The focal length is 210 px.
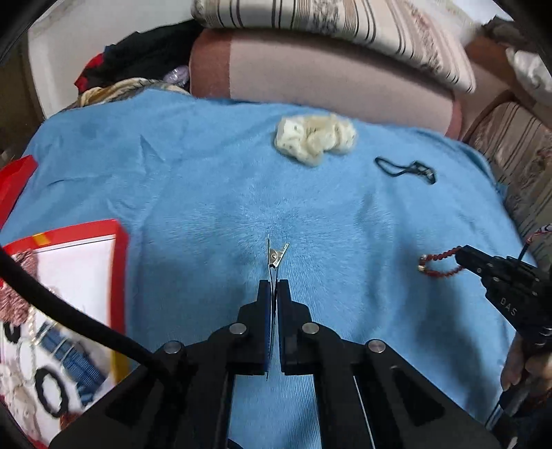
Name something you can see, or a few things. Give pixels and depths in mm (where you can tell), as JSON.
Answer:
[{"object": "red-rimmed box", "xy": [119, 276], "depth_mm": 144}, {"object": "bracelet", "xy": [440, 264]}, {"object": "black cable", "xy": [69, 317]}, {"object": "pink bolster cushion", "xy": [328, 72], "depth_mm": 356}, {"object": "cream scrunchie", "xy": [316, 136], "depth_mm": 258}, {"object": "blue blanket", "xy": [193, 180], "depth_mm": 230}]

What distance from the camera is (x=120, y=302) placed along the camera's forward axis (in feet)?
0.45

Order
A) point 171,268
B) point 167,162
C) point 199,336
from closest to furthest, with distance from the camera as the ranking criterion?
1. point 199,336
2. point 171,268
3. point 167,162

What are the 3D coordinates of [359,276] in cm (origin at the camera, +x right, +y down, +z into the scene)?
(8.1, 4.3, 18.8)

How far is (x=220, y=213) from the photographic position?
8.18 inches

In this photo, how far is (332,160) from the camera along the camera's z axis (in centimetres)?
28.3

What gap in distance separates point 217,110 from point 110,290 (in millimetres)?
356

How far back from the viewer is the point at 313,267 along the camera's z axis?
18.9 cm

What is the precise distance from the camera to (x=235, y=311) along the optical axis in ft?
0.52

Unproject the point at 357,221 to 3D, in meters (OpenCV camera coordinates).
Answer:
(0.093, -0.011, 0.225)

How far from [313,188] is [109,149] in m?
0.32

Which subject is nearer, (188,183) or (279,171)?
(188,183)

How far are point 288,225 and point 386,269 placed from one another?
112 mm

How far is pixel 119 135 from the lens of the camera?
26.7cm

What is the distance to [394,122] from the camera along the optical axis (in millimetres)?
436

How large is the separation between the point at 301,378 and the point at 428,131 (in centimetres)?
63.4

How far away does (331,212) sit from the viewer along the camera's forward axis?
22.7 centimetres

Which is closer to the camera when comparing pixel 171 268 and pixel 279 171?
pixel 171 268
